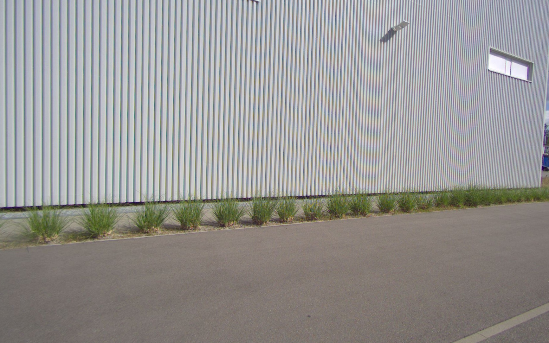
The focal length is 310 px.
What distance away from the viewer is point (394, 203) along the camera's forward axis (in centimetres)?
905

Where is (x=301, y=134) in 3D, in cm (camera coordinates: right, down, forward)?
(87, -113, 986)

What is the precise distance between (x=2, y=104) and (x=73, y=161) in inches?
64.4

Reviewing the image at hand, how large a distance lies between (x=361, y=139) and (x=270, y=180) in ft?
12.8

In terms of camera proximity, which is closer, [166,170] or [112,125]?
[112,125]

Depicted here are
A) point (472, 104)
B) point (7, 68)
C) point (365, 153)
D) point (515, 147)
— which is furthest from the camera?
point (515, 147)

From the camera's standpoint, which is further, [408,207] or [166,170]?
[408,207]

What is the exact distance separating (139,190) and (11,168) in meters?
2.49

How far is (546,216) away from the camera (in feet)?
28.5

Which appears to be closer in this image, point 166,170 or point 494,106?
point 166,170

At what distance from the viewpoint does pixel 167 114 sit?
25.9ft

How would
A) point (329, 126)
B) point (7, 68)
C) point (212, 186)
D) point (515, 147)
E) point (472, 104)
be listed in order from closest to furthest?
point (7, 68)
point (212, 186)
point (329, 126)
point (472, 104)
point (515, 147)

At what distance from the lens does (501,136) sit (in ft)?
51.1

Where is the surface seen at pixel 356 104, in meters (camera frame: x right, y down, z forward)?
(2.88, -2.25, 10.86)

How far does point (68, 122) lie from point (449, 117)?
1382 centimetres

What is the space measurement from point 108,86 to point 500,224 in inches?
385

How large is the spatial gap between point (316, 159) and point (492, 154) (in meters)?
10.7

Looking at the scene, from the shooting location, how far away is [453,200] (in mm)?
9823

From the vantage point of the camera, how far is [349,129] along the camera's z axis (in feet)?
35.4

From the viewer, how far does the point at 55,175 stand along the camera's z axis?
691 centimetres

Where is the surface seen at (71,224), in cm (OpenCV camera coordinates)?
(-368, 92, 572)

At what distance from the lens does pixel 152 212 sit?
18.6 feet

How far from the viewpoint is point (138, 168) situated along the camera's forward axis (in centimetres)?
770
